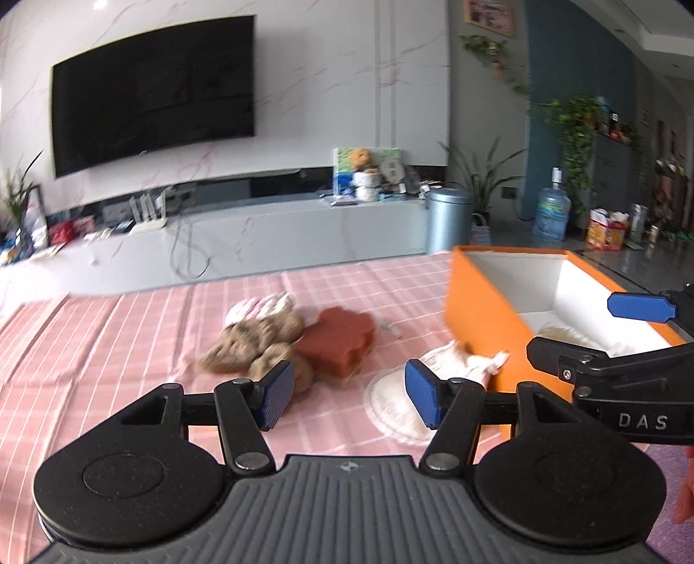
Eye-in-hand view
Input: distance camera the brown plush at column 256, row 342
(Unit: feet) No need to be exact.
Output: about 1 foot
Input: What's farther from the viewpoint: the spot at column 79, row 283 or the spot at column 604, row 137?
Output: the spot at column 604, row 137
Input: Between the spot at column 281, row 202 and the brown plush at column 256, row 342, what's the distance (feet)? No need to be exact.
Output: about 5 feet
